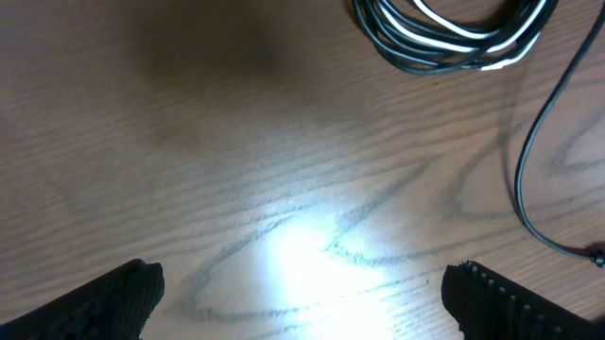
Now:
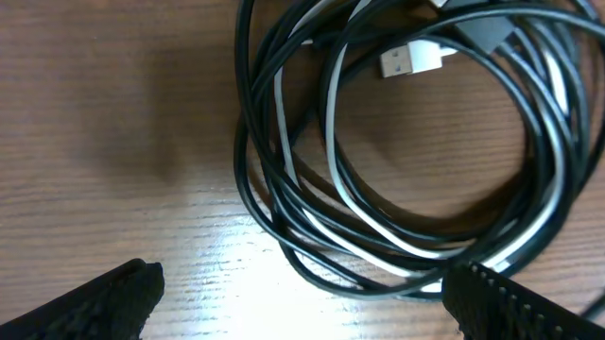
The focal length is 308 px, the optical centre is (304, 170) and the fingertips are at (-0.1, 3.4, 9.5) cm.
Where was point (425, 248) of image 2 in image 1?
[477, 32]
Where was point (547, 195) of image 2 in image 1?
out of view
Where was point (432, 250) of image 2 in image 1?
[481, 33]
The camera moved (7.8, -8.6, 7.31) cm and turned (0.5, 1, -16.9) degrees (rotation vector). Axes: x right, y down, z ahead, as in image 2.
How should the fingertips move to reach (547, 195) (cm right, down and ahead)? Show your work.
Same point in image 1: out of view, so can't triangulate
Depth ≈ 13.9 cm
Right of the camera = (x - centre x) × depth / focal length = (547 - 304) × 13.9 / 308 = 11.0 cm
Down from the camera = (y - centre y) × depth / focal length = (195 - 170) × 13.9 / 308 = 1.1 cm
From the fingertips = (right, down, depth) - fingertips = (11.0, 1.1, 13.9) - (-0.1, 3.4, 9.5) = (11.1, -2.3, 4.4) cm
Would the fingertips close on that exact spot? no
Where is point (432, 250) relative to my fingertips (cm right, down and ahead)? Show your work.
Same point in image 1: (481, 33)
Lens distortion: small
Corrected for the turn = (481, 33) rotated by (-0.5, -1, 16.9) degrees = (505, 93)
Parallax in y = 93 - 250 = -157 px
Pixels from centre = 93 - 170 = -77 px
Depth = (focal length × move down - pixels from centre × move ahead) / parallax = (308 × (-8.6) - (-77) × 7.31) / (-157) = (-2648.8 - (-562.87)) / (-157) = -2085.93 / (-157) = 13.3 cm
Right of the camera = (x - centre x) × depth / focal length = (432 - 304) × 13.3 / 308 = 5.5 cm
Down from the camera = (y - centre y) × depth / focal length = (250 - 170) × 13.3 / 308 = 3.5 cm
From the fingertips = (right, down, depth) - fingertips = (5.5, 3.5, 13.3) - (-0.1, 3.4, 9.5) = (5.6, 0.1, 3.8) cm
Would the fingertips close on that exact spot? no
